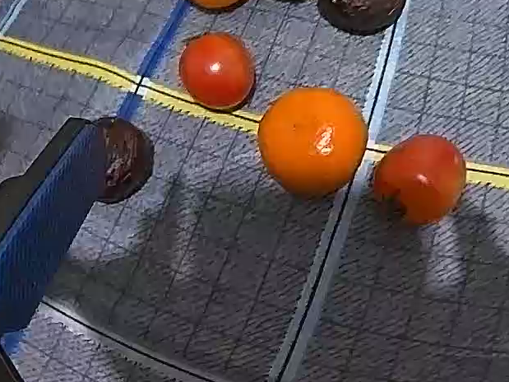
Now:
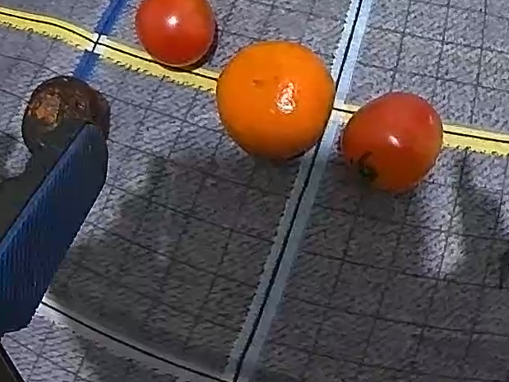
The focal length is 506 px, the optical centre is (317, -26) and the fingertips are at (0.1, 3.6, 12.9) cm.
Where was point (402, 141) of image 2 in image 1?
[429, 178]
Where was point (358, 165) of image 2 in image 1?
[388, 201]
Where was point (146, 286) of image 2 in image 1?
[190, 312]
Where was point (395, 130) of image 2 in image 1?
[423, 168]
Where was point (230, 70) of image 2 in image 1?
[271, 113]
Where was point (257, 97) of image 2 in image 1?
[297, 140]
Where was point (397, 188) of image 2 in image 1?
[424, 221]
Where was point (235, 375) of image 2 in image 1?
out of view
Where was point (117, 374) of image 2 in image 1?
out of view
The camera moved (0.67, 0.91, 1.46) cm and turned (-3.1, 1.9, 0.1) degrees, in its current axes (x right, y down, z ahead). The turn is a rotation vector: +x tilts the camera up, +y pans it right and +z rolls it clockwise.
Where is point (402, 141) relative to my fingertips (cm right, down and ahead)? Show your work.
In image 1: (429, 178)
Lens distortion: too large to triangulate
Depth by eye ≈ 14.6 cm
Right of the camera ≈ 2.6 cm
Down from the camera ≈ 5.1 cm
Offset = (right, down, depth) - fingertips = (2.6, 5.1, 14.6) - (0.1, 3.6, 12.9) = (2.5, 1.5, 1.7) cm
Between the fingers? maybe
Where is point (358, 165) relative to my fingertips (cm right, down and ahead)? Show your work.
In image 1: (388, 201)
Lens distortion: too large to triangulate
Depth by eye ≈ 14.9 cm
Right of the camera ≈ 1.3 cm
Down from the camera ≈ 5.9 cm
Offset = (right, down, depth) - fingertips = (1.3, 5.9, 14.9) - (0.1, 3.6, 12.9) = (1.2, 2.3, 2.0) cm
Between the fingers? no
